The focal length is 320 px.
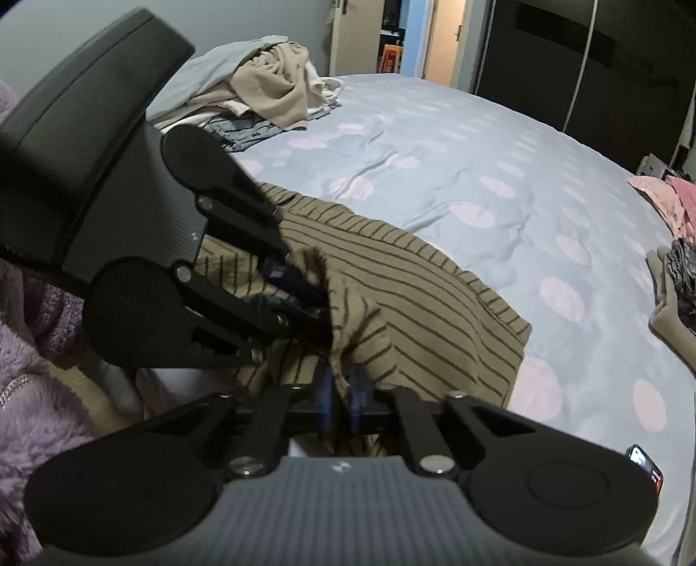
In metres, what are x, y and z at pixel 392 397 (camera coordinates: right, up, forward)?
(0.012, -0.030, 0.090)

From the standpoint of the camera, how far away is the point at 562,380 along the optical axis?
0.244 m

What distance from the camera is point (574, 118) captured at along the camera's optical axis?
5.166 ft

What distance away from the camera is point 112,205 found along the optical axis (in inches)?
4.13

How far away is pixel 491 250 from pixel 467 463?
34.8 cm

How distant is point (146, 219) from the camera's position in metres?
0.120

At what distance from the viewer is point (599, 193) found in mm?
633

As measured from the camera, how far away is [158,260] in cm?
12.1

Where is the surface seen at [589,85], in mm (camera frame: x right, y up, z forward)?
(1595, 1382, 1363)

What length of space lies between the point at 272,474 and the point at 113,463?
34 millimetres

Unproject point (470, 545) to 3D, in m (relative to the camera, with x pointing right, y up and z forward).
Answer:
(0.018, -0.037, 0.035)

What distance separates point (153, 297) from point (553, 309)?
359 mm

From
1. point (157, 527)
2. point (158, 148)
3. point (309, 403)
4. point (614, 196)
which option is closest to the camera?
point (157, 527)

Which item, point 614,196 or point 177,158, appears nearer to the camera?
point 177,158

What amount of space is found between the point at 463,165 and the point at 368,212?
11.19 inches

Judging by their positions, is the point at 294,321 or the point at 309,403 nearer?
the point at 309,403

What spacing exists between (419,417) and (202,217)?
0.132m

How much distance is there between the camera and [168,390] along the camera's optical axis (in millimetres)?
211

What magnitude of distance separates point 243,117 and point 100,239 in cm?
55.9

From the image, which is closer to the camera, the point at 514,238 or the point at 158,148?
the point at 158,148

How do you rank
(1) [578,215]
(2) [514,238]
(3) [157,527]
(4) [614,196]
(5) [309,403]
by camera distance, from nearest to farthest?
(3) [157,527], (5) [309,403], (2) [514,238], (1) [578,215], (4) [614,196]

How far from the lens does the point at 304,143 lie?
54.4 cm

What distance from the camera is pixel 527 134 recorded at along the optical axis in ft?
2.910
